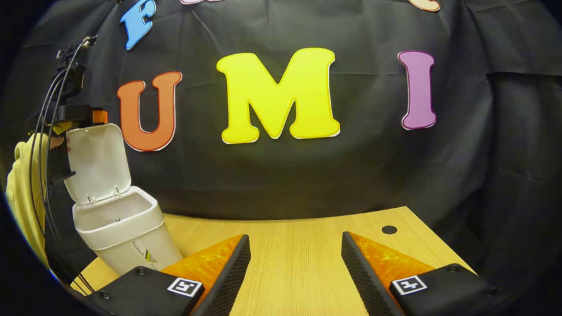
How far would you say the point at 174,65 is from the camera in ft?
1.843

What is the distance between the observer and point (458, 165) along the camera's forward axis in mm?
555

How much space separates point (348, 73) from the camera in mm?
528

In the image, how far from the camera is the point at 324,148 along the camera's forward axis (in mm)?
598

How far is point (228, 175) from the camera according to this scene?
2.144 feet

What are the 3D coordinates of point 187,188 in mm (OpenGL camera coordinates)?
(-342, -129, -672)

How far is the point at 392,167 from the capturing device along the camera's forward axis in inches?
23.78

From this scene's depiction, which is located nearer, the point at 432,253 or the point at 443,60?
the point at 432,253

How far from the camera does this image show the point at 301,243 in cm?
58.3

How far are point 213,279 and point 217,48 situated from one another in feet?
2.253

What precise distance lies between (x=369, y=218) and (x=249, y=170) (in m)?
0.472

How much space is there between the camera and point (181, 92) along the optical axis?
585 mm

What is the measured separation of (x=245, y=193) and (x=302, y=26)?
0.657 metres

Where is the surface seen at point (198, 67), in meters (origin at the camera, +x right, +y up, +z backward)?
(-0.280, 0.334, -0.563)

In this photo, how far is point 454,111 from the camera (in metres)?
0.503

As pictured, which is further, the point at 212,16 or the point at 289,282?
the point at 212,16

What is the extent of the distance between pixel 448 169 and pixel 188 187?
97.5 cm

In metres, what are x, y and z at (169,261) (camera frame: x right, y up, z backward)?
(-0.249, -0.258, -0.333)

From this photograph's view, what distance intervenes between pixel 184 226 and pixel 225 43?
0.769 m

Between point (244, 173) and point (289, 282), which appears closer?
point (289, 282)

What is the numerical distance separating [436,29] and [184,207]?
125.4 cm
